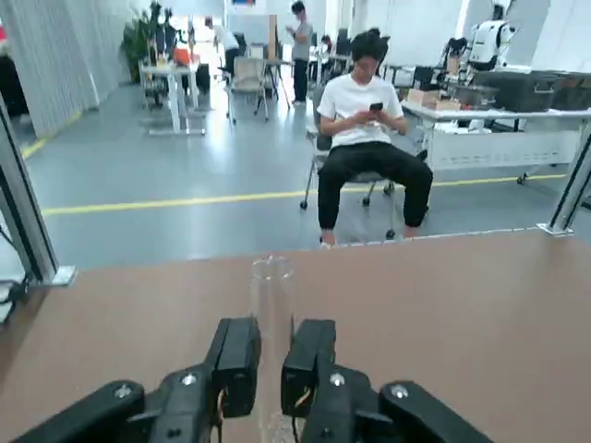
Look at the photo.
Question: Find the depth of the seated person located at (367, 153).
[A] 28.6 feet
[B] 13.7 feet
[C] 6.6 feet
Answer: C

Question: i need the depth for the spot at (207, 66)
[A] 18.3 feet
[B] 37.4 feet
Answer: A

Question: Estimate depth: the spot at (313, 142).
[A] 7.9 feet
[B] 4.6 feet
[C] 2.7 feet
Answer: A

Question: Which is closest to the camera between the spot at (127, 123) and the spot at (411, 222)?
[A] the spot at (411, 222)
[B] the spot at (127, 123)
Answer: A

Question: Does the spot at (37, 34) fall at a range of less than 26 feet from the camera?
[A] Yes
[B] No
Answer: A

Question: At what distance from the camera does the spot at (301, 124) appear?
[A] 16.1 feet
[B] 8.8 feet
[C] 4.8 feet
Answer: A

